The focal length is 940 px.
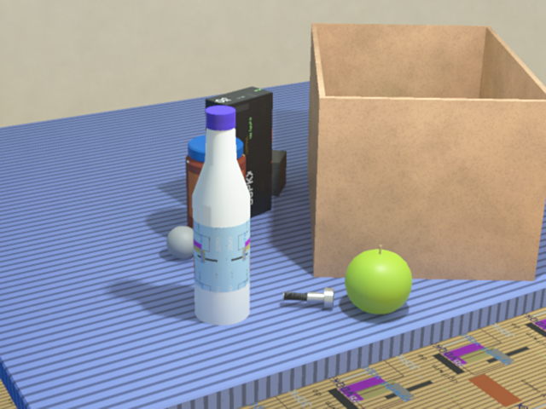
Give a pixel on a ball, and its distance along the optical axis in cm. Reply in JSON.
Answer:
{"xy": [181, 242], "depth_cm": 113.0}

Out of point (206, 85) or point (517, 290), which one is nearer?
point (517, 290)

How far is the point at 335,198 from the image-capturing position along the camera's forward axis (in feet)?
3.52

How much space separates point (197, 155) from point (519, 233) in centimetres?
38.8

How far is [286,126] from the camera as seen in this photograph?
163.0 cm

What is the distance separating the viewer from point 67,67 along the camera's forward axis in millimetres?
3326

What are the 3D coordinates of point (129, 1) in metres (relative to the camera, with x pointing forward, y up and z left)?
(3.301, 0.713, 0.504)

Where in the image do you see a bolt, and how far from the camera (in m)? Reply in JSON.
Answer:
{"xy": [313, 297], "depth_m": 1.038}

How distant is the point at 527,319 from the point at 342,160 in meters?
1.46

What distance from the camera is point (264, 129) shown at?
1.24 m

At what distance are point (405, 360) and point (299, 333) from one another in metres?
1.23

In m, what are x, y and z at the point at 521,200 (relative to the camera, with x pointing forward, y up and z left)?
(1.071, 0.004, -0.283)

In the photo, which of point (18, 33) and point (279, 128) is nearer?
point (279, 128)

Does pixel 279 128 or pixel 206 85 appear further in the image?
pixel 206 85

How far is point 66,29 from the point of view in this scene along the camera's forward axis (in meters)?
3.27

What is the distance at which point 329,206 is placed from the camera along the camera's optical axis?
3.533 ft

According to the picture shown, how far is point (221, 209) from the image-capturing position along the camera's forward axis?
95.5cm

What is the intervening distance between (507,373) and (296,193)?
100.7cm

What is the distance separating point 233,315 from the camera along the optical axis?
3.303ft
